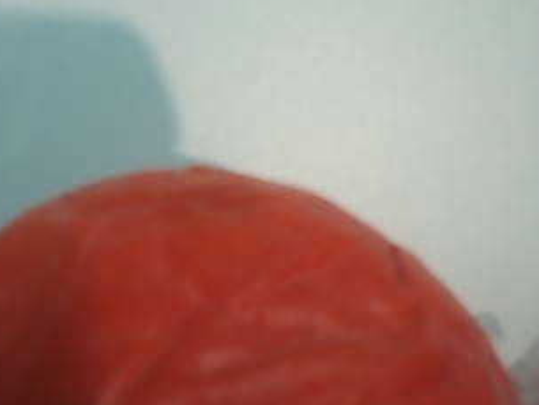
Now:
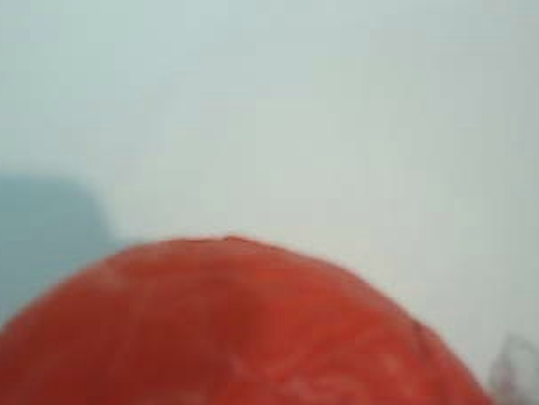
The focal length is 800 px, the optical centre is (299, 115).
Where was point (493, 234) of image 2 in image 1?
out of view
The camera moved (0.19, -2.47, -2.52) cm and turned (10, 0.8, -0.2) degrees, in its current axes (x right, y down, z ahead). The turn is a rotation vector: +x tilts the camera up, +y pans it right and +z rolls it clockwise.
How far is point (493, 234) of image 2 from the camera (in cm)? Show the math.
In image 1: out of view, so can't triangulate
Estimated depth ≈ 16.8 cm
